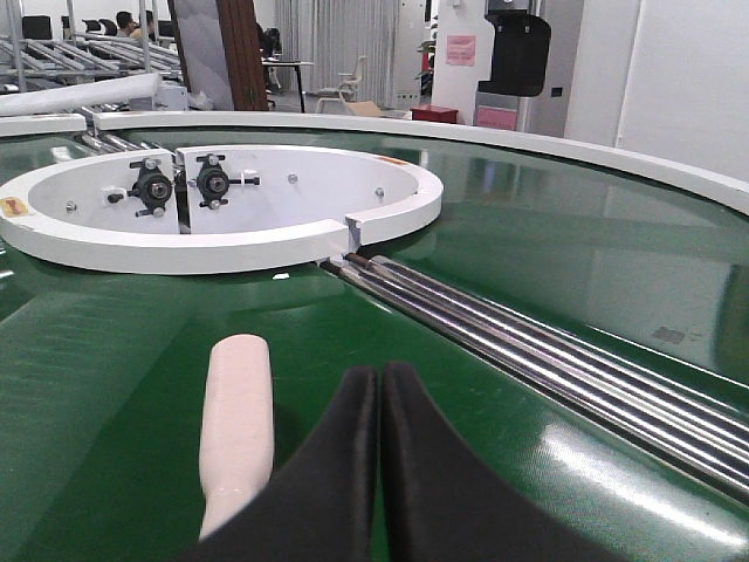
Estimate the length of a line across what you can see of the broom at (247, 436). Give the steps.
True size ≈ 3.8 cm
Edge pixels: (200, 436), (274, 436)
Apparent size = 274 − 200 = 74 px
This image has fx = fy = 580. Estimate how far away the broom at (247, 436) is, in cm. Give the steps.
Distance = focal length × true size / apparent size = 580 × 3.8 / 74 = 29.8 cm
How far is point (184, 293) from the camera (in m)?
0.585
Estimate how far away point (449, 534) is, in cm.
6.8
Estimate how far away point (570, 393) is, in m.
0.445
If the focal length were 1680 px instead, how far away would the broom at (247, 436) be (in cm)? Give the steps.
Distance = focal length × true size / apparent size = 1680 × 3.8 / 74 = 86.3 cm
